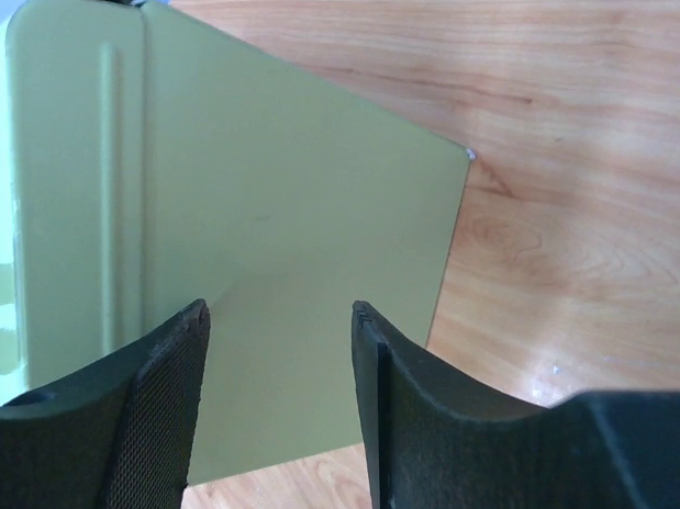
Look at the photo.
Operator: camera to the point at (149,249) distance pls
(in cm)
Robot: about 12.8 centimeters
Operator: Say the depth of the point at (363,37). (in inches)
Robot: about 11.8 inches
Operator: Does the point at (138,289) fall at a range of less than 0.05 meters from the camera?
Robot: no
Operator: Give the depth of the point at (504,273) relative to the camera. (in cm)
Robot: about 22.5 centimeters
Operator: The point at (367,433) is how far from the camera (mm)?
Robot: about 115 millimeters
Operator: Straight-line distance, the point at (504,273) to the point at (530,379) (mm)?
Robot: about 48 millimeters
